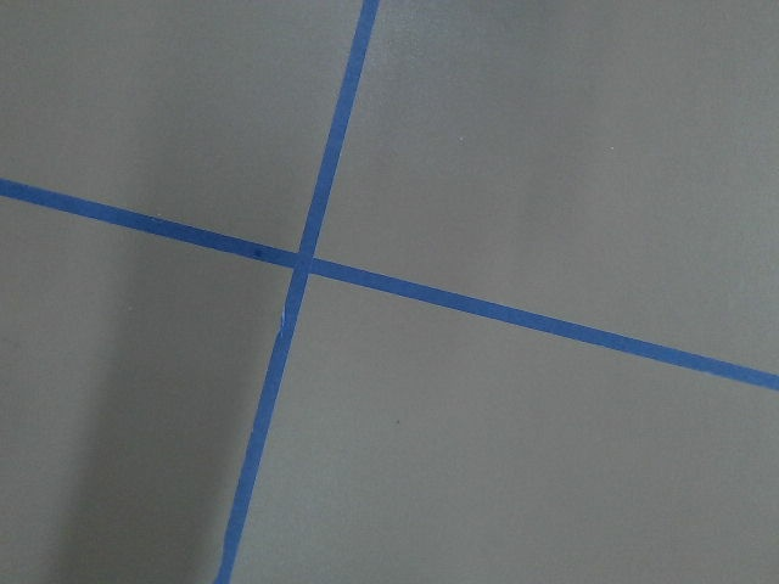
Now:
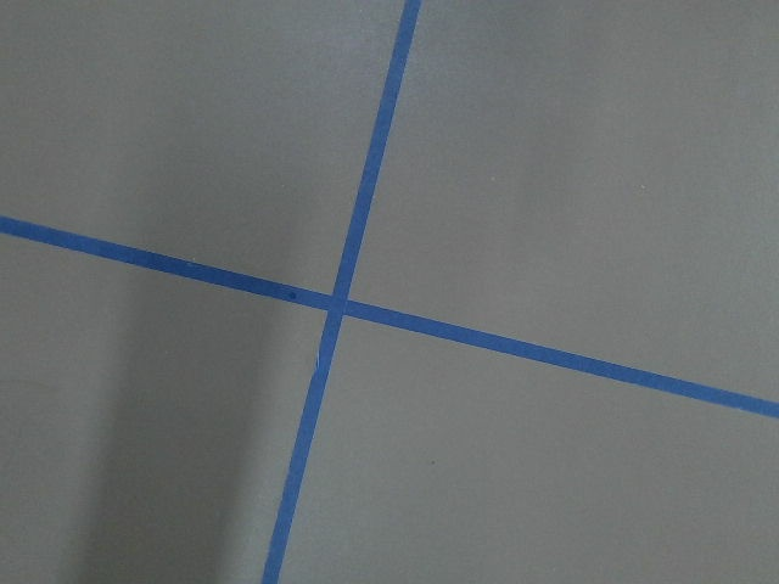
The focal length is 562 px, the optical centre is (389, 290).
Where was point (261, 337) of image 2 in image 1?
[226, 294]
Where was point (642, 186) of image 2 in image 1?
[613, 148]
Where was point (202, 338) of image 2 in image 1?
[167, 294]
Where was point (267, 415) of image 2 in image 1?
[231, 372]
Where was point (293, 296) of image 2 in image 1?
[259, 253]
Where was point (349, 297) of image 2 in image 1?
[315, 255]
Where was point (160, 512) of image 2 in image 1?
[122, 468]
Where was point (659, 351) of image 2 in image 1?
[629, 314]
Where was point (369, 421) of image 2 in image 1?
[334, 380]
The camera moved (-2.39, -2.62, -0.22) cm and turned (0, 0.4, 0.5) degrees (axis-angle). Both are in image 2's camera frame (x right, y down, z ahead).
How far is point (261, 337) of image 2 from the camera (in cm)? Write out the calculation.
Same point in image 1: (226, 294)
Lens distortion: small
With the camera's turn undone = (226, 294) rotated by (0, -0.4, -0.5) degrees = (222, 295)
Shift in y = 295 - 337 = -42 px
Pixels from centre = 295 - 290 = 5 px
Depth = (focal length · move down - pixels from centre · move ahead) / shift = (562 · (-2.62) - 5 · (-0.22)) / (-42) = (-1472.44 - (-1.1)) / (-42) = -1471.34 / (-42) = 35.0 cm
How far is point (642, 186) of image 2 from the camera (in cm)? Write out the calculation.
Same point in image 1: (613, 148)
Lens distortion: small
With the camera's turn undone = (613, 148) rotated by (0, -0.4, -0.5) degrees = (607, 146)
Shift in y = 146 - 186 = -40 px
Pixels from centre = 146 - 290 = -144 px
Depth = (focal length · move down - pixels from centre · move ahead) / shift = (562 · (-2.62) - (-144) · (-0.22)) / (-40) = (-1472.44 - 31.68) / (-40) = -1504.12 / (-40) = 37.6 cm
